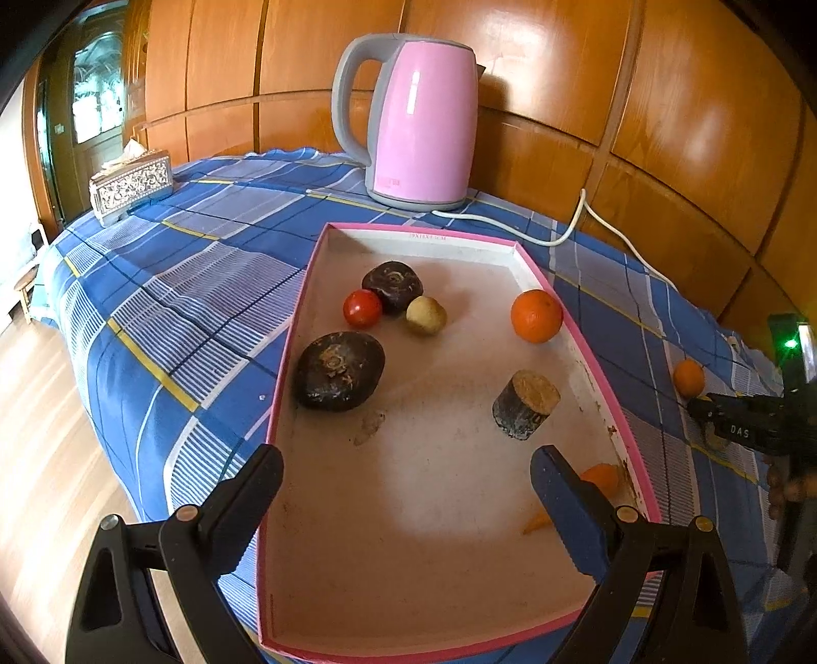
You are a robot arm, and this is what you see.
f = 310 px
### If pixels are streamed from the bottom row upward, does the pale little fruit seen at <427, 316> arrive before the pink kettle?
Yes

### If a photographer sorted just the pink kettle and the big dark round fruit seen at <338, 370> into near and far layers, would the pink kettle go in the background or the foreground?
The background

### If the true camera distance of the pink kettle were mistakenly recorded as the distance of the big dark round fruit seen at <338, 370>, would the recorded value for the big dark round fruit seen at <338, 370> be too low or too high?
Too high

